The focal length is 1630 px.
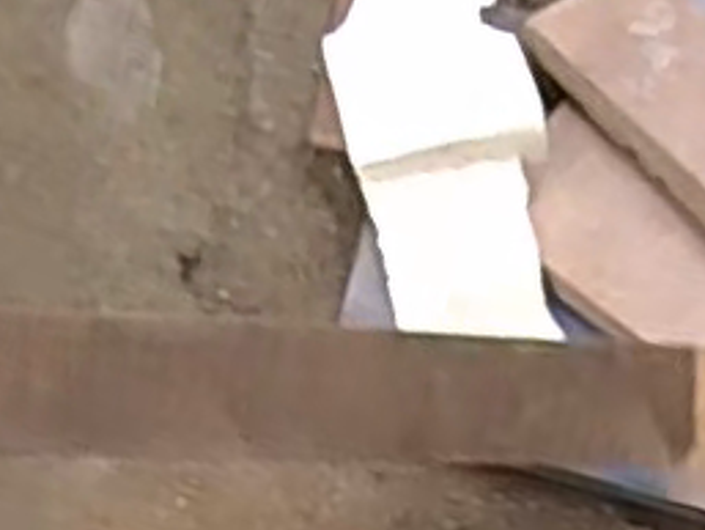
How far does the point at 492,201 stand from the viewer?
0.86m

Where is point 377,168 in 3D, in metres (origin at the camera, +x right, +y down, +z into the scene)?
(0.012, -0.050, 0.860)

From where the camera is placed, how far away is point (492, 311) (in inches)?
32.76

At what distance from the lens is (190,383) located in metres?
0.63

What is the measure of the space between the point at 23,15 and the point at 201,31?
103 mm

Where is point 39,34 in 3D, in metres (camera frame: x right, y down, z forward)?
(-0.179, -0.131, 0.926)

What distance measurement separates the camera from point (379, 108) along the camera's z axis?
88.1cm

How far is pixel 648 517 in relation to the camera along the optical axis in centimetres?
84.2

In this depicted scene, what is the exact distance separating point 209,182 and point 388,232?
10.8cm

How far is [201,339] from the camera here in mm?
632

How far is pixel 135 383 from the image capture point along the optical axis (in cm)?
61.8

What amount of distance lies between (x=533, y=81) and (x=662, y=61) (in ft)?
0.26

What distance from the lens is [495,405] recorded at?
0.70m

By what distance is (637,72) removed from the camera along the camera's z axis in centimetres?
90.1

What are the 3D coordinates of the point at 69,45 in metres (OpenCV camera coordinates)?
(-0.161, -0.125, 0.925)

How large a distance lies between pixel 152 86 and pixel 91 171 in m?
0.06

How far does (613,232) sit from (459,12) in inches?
5.93
